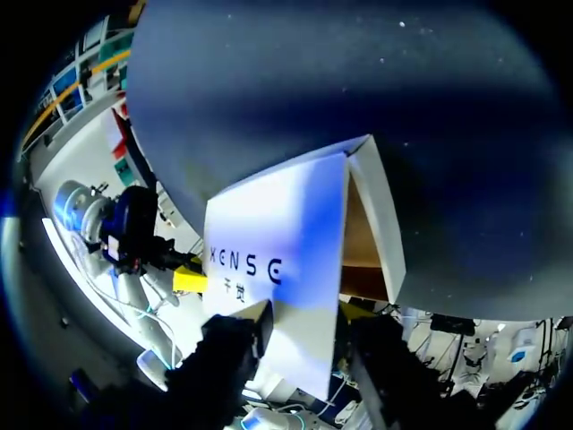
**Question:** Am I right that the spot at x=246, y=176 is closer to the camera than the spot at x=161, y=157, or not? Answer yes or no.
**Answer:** Yes

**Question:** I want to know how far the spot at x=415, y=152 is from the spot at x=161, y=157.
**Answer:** About 0.541 metres, straight-line.

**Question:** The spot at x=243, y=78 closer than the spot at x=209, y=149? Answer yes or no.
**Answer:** Yes

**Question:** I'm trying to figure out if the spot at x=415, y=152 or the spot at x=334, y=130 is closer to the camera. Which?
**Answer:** The spot at x=415, y=152 is closer.

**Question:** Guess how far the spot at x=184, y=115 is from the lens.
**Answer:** Roughly 0.197 metres from the viewpoint.

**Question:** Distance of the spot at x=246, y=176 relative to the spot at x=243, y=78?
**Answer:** Looks like 0.119 metres.

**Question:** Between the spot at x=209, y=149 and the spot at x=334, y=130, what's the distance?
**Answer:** Somewhere around 0.184 metres.

